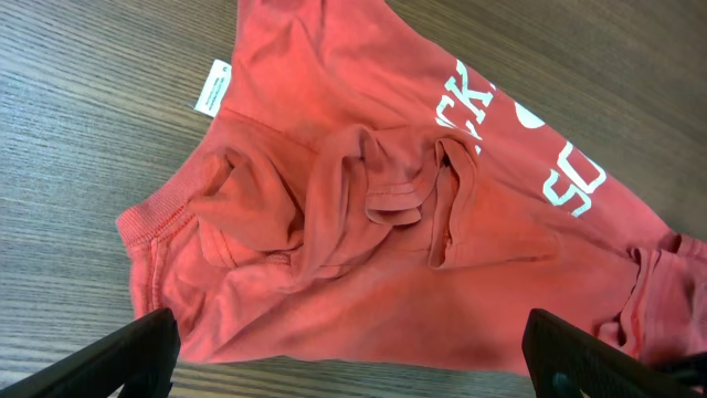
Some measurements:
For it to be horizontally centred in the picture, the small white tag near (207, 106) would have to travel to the right.
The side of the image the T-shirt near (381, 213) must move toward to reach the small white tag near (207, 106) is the left.
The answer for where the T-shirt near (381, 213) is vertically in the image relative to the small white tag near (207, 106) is down.
